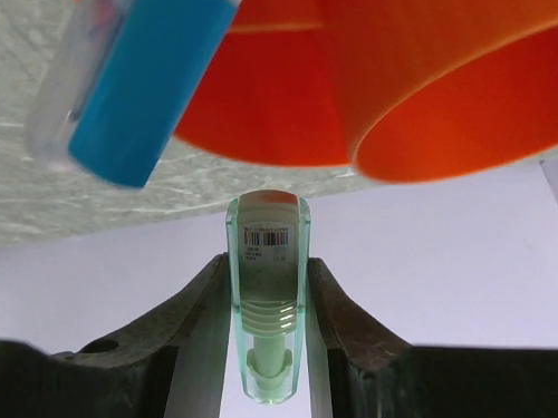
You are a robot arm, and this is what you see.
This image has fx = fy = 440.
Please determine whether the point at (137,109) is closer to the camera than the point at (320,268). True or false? true
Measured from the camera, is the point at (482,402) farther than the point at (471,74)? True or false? false
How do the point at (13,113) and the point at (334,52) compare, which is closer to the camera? the point at (334,52)
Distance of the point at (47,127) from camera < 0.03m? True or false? false
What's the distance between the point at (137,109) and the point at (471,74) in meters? 0.086m
